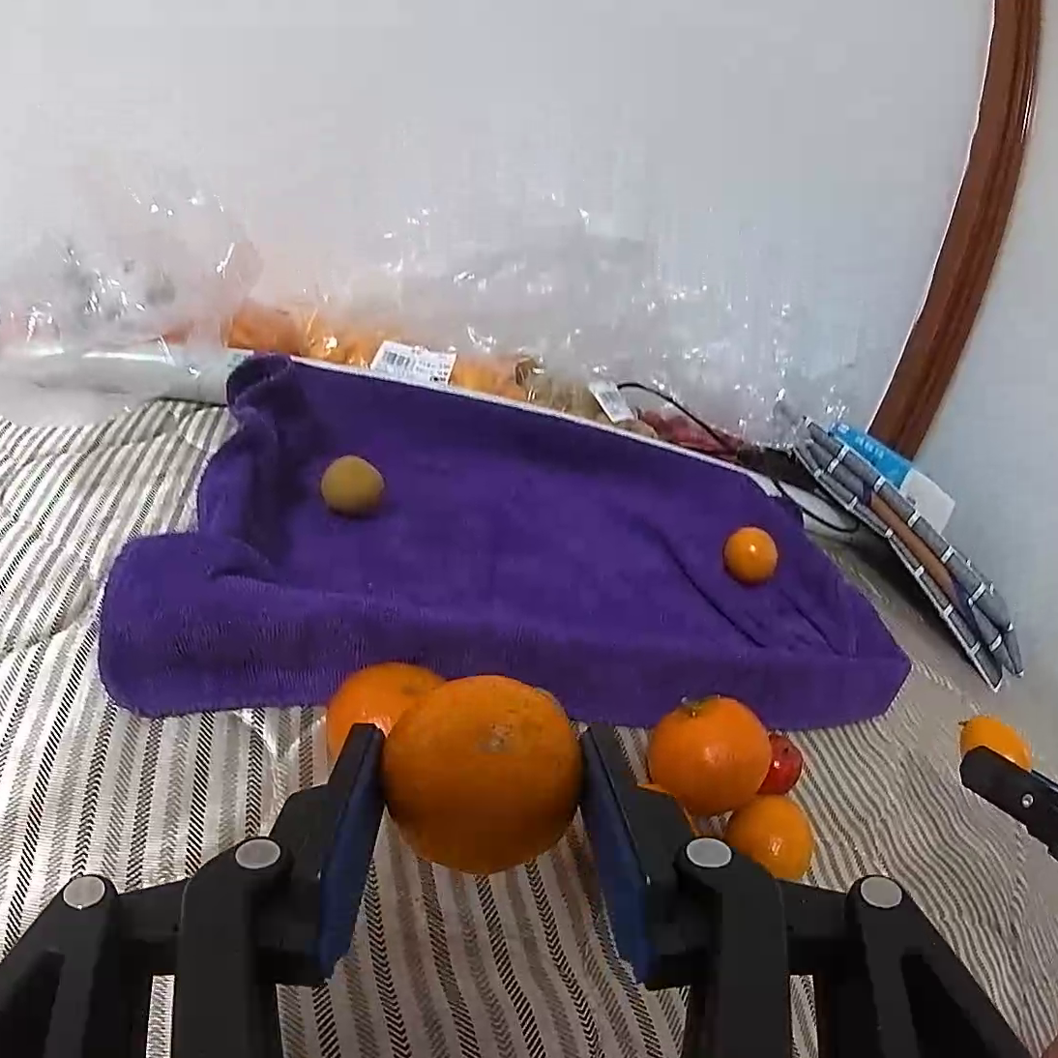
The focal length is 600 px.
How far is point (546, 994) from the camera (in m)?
0.12
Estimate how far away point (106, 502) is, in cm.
22.9
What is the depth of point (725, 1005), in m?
0.05
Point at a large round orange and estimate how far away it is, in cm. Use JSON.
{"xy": [483, 770], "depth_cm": 10.4}
